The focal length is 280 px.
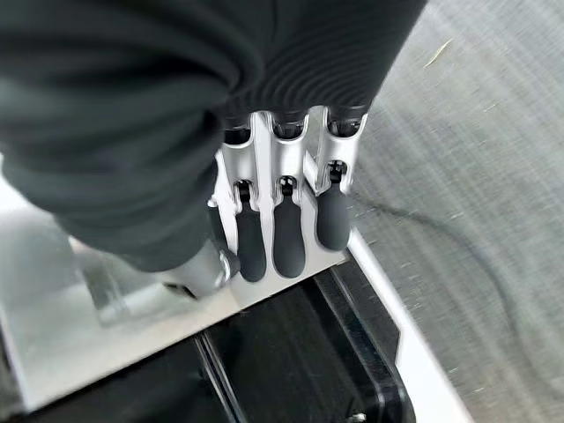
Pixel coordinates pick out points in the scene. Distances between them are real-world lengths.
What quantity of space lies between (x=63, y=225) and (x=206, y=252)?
0.04 m

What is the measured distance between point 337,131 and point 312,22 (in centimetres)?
6.8

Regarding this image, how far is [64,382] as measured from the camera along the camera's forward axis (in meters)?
0.14

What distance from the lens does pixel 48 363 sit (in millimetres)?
143

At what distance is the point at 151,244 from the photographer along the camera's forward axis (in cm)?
6.6

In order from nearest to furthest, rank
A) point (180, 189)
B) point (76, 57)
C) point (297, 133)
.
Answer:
1. point (76, 57)
2. point (180, 189)
3. point (297, 133)

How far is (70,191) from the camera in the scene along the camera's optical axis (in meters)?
0.05

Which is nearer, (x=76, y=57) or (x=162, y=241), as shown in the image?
(x=76, y=57)

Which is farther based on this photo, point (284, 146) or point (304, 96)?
point (284, 146)

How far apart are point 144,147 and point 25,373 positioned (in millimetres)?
162

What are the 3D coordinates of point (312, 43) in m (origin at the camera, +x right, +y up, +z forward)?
(0.011, 0.044, 0.067)

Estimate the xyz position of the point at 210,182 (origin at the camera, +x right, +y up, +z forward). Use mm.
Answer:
(-15, 10, 69)

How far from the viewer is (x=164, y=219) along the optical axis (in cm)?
6.2

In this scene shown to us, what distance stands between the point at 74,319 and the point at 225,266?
98 mm

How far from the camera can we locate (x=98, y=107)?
0.04 m

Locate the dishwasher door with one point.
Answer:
[107,345]

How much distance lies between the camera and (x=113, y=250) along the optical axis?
64 mm

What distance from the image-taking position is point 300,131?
137 millimetres
